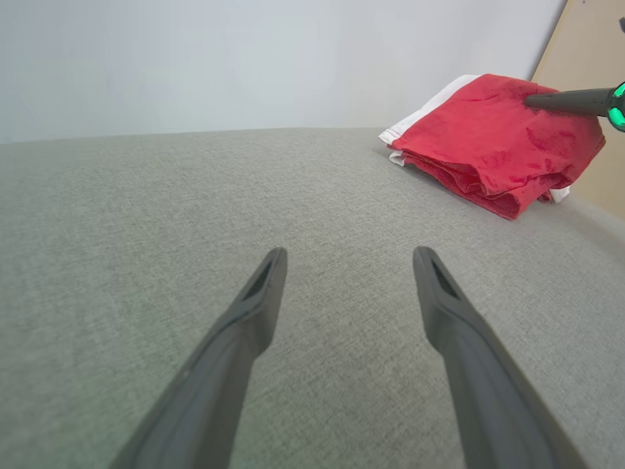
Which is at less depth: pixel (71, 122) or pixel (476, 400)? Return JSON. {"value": "pixel (476, 400)"}
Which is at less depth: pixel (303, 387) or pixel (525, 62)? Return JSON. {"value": "pixel (303, 387)"}
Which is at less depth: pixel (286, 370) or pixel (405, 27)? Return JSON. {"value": "pixel (286, 370)"}
